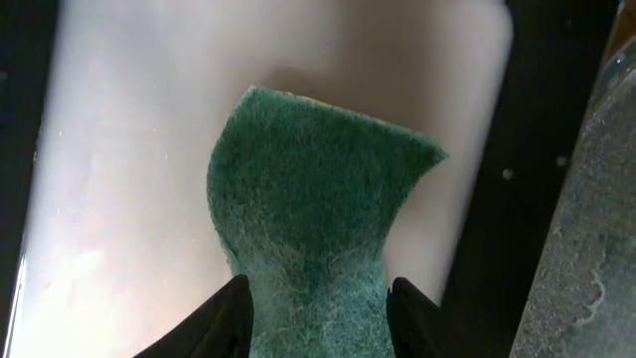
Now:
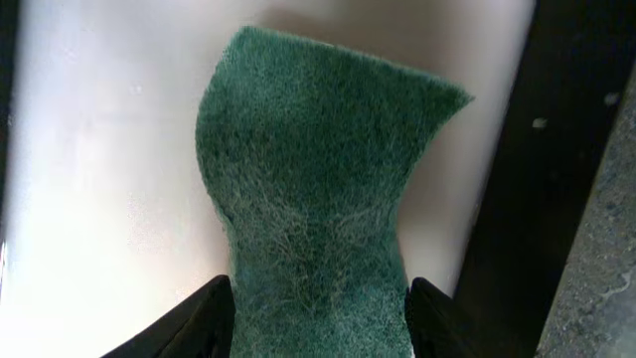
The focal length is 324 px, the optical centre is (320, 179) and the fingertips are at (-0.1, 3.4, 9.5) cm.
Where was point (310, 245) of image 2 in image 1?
[305, 280]
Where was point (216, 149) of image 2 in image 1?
[224, 192]
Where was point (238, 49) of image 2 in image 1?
[247, 108]
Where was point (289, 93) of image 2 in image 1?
[291, 147]
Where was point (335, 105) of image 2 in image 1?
[330, 159]
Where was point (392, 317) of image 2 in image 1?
[378, 344]
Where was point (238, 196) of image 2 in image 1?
[242, 233]
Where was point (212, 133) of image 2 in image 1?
[221, 179]
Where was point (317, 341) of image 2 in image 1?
out of view
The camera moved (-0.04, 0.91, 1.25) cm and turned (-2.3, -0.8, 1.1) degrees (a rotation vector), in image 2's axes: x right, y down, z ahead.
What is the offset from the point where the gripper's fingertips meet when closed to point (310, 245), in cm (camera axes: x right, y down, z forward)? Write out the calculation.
Same point in image 1: (305, 280)
Lens distortion: small
With the camera's turn undone = (305, 280) rotated by (2.3, 0.8, -1.1) degrees = (311, 266)
Shift in y = 266 − 245 = 21 px
Pixels from centre = 266 − 179 = 87 px
Depth = (focal length × move down − pixels from centre × move ahead) / shift = (324 × 0.91 − 87 × 1.25) / 21 = (294.84 − 108.75) / 21 = 186.09 / 21 = 8.9 cm
Right of the camera = (x − centre x) × depth / focal length = (310 − 320) × 8.9 / 324 = -0.3 cm
Down from the camera = (y − centre y) × depth / focal length = (245 − 179) × 8.9 / 324 = 1.8 cm
Offset = (right, down, depth) − fingertips = (-0.3, 1.8, 8.9) − (-0.1, 3.4, 9.5) = (-0.2, -1.6, -0.6) cm
Is that point where the fingertips would close? maybe
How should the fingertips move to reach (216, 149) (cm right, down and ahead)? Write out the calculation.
Same point in image 1: (224, 192)
Lens distortion: small
With the camera's turn undone = (224, 192) rotated by (2.3, 0.8, -1.1) degrees = (229, 181)
Shift in y = 181 − 149 = 32 px
Pixels from centre = 181 − 179 = 2 px
Depth = (focal length × move down − pixels from centre × move ahead) / shift = (324 × 0.91 − 2 × 1.25) / 32 = (294.84 − 2.5) / 32 = 292.34 / 32 = 9.1 cm
Right of the camera = (x − centre x) × depth / focal length = (216 − 320) × 9.1 / 324 = -2.9 cm
Down from the camera = (y − centre y) × depth / focal length = (149 − 179) × 9.1 / 324 = -0.8 cm
Offset = (right, down, depth) − fingertips = (-2.9, -0.8, 9.1) − (-0.1, 3.4, 9.5) = (-2.8, -4.2, -0.4) cm
Is that point where the fingertips would close? no
